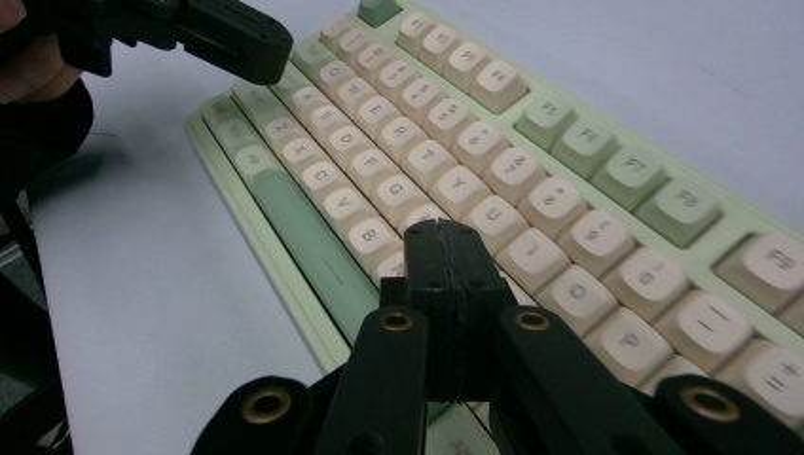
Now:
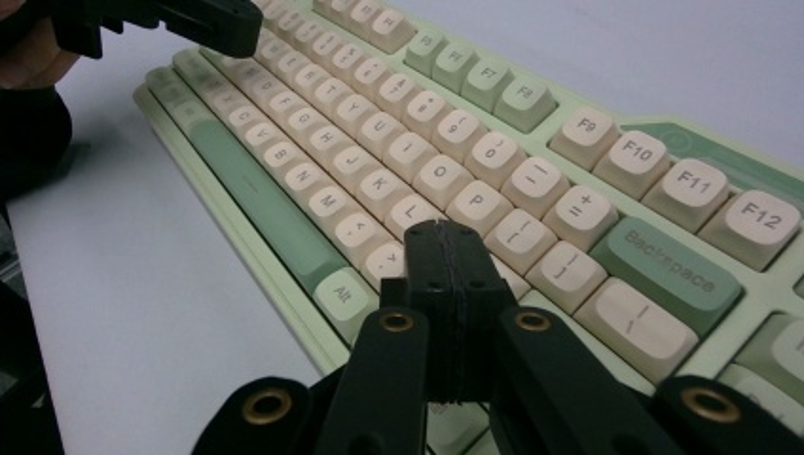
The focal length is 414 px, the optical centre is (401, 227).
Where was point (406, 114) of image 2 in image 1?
[527, 203]
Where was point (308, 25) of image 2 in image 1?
[395, 66]
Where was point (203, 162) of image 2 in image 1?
[270, 226]
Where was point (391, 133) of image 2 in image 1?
[510, 227]
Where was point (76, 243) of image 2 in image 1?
[114, 297]
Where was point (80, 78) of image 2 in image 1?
[121, 87]
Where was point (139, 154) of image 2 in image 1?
[186, 191]
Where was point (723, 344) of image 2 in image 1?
out of view
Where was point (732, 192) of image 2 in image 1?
out of view
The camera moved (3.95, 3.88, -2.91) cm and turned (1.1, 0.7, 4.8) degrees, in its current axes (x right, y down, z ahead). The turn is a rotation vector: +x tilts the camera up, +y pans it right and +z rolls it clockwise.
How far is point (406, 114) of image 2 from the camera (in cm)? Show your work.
Same point in image 1: (527, 203)
Lens distortion: small
Without the rotation = (527, 203) rotated by (-1.1, -0.7, -4.8) degrees = (519, 201)
Parallax in x = 519 − 406 = 113 px
Pixels from centre = 519 − 401 = 118 px
Depth = (focal length × move right − pixels from centre × move ahead) ÷ parallax = (414 × 3.95 − 118 × (-2.91)) ÷ 113 = (1635.3 − (-343.38)) ÷ 113 = 1978.68 ÷ 113 = 17.5 cm
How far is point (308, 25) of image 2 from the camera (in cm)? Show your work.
Same point in image 1: (395, 66)
Lens distortion: small
Without the rotation = (395, 66) rotated by (-1.1, -0.7, -4.8) degrees = (377, 76)
Parallax in x = 377 − 308 = 69 px
Pixels from centre = 377 − 401 = -24 px
Depth = (focal length × move right − pixels from centre × move ahead) ÷ parallax = (414 × 3.95 − (-24) × (-2.91)) ÷ 69 = (1635.3 − 69.84) ÷ 69 = 1565.46 ÷ 69 = 22.7 cm
